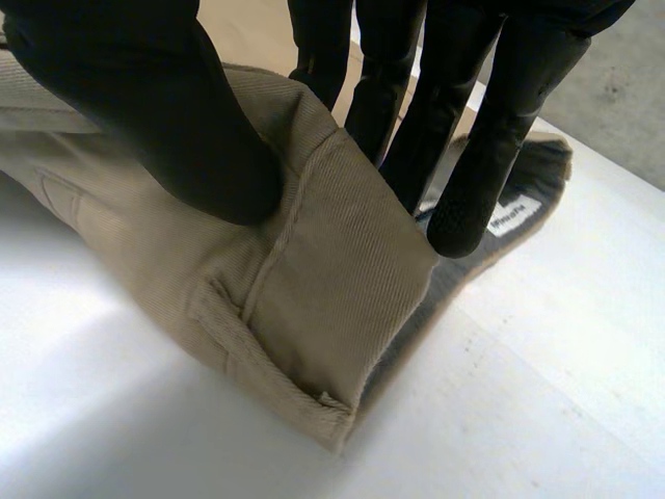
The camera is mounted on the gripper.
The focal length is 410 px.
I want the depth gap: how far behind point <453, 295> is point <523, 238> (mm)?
67 mm
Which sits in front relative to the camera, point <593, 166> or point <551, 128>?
Point <593, 166>
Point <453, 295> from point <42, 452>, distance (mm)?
171 mm
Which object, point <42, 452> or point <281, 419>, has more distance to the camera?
Point <281, 419>
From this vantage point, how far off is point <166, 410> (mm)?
123 mm
